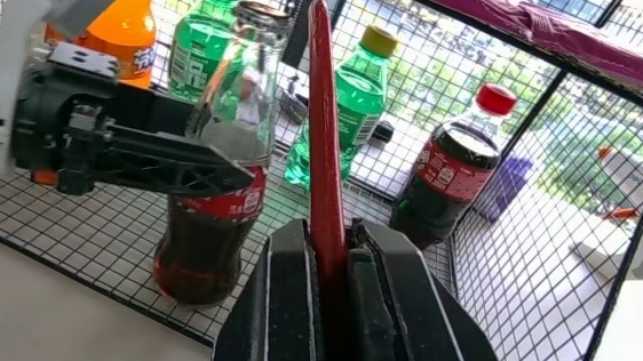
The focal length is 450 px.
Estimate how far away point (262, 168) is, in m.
0.254
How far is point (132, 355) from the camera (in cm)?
24.5
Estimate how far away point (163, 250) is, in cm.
27.8
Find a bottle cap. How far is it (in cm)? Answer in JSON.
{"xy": [497, 99], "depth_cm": 35.2}
